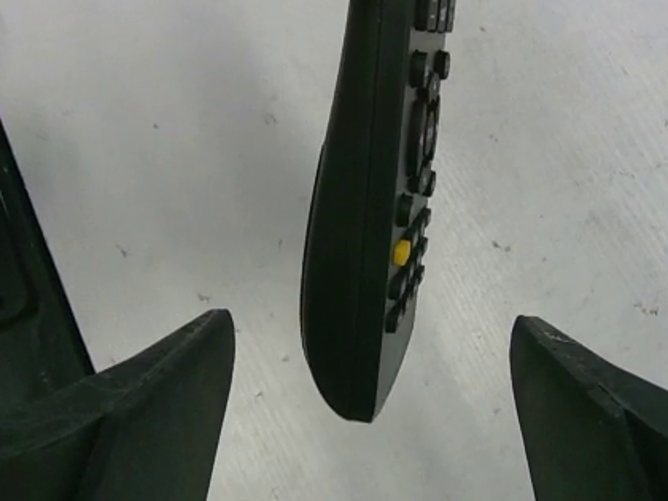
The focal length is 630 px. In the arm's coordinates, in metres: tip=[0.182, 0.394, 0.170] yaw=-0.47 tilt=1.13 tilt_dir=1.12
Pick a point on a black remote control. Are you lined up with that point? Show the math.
Black remote control: at (369, 220)
Where the gripper would land if it went straight down: (369, 329)
Offset right in the picture ≈ 0.001 m
Offset up in the picture ≈ 0.017 m
Picture right, in the arm's axes = (cos(yaw), sin(yaw)) = (cos(-0.47), sin(-0.47)) = (0.892, -0.453)
Picture up, in the arm's axes = (-sin(yaw), cos(yaw)) = (0.453, 0.892)
Move = offset right · picture right + offset up · picture up = 0.001 · (0.892, -0.453) + 0.017 · (0.453, 0.892) = (0.009, 0.015) m
New position = tip + move = (0.182, 0.394) + (0.009, 0.015) = (0.191, 0.409) m
Distance to move = √(0.009² + 0.015²) = 0.017 m
Lined up (within 0.02 m)? 0.017 < 0.02, so yes
